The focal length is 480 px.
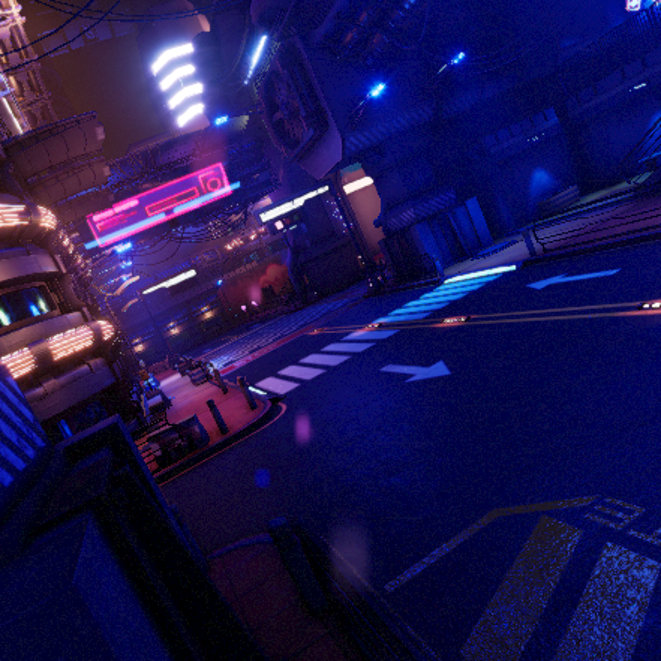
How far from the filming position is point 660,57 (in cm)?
2439

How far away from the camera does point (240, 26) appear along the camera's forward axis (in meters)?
43.4

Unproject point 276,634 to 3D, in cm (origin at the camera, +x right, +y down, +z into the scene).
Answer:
(-57, 315, 478)

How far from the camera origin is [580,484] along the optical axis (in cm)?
562

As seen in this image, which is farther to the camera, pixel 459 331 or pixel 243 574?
pixel 459 331

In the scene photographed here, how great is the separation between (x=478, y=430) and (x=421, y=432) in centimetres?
108

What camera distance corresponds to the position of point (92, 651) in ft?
4.70

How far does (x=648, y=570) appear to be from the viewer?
13.9ft

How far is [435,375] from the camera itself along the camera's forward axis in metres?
11.1

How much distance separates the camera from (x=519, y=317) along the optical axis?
1281cm

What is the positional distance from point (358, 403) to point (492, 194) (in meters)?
19.9

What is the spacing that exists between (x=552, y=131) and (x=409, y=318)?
1726cm

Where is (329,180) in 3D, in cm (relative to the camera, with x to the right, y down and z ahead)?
(-26, -884, 2916)

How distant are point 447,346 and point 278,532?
29.8 ft

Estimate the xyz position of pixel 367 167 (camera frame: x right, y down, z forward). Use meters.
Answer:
(1.89, -8.92, 27.29)

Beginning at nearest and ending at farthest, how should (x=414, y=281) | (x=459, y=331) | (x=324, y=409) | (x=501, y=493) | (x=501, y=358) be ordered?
(x=501, y=493)
(x=501, y=358)
(x=324, y=409)
(x=459, y=331)
(x=414, y=281)

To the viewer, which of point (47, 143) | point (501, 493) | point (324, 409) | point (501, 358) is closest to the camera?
point (501, 493)

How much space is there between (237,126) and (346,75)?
18.3 m

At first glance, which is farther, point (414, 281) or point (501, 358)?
point (414, 281)

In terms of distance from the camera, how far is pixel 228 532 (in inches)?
306

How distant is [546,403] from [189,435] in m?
8.83

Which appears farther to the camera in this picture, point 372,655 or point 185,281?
point 185,281

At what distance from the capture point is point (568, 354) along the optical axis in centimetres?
927
